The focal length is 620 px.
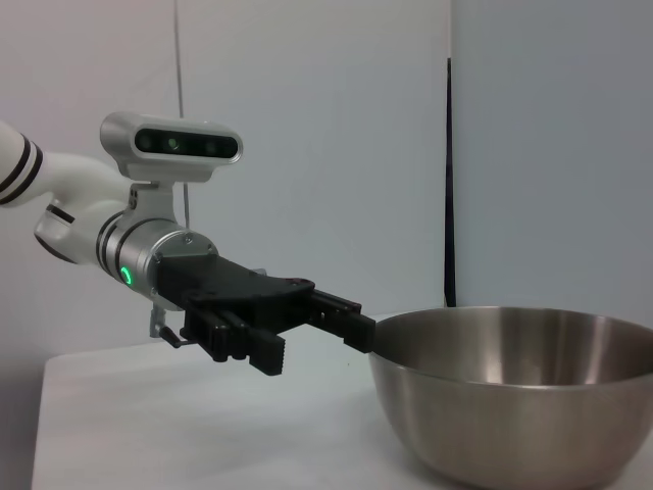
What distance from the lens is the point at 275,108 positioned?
824 millimetres

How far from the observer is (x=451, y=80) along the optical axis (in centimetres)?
93.3

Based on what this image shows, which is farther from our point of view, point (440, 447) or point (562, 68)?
point (562, 68)

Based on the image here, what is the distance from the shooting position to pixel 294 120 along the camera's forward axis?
836 mm

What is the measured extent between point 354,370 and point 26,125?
0.46 m

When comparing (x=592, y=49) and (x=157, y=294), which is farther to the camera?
(x=592, y=49)

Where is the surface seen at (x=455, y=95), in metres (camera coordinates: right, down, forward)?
(0.183, -0.227, 0.930)

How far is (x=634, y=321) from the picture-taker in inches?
26.99

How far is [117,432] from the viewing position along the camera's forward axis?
51.5cm

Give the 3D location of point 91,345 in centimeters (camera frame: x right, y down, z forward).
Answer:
(-29.8, 12.2, 76.6)

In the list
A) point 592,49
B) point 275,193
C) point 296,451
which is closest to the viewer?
point 296,451

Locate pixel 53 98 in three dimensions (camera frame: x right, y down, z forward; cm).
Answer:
(-32.1, -17.0, 71.5)

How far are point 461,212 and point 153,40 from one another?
500 millimetres

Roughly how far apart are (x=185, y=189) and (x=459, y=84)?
0.43m

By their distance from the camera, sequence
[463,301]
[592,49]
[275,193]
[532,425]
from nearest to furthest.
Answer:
[532,425]
[592,49]
[275,193]
[463,301]

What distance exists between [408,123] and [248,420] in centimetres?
53.2

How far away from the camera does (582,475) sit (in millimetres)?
382

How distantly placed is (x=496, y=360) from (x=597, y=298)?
0.27 meters

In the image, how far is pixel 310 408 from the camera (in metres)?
0.56

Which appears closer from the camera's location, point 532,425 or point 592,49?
point 532,425

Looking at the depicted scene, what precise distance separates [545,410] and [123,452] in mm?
311

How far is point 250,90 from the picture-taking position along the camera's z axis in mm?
807

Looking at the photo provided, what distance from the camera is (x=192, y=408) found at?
1.847 ft
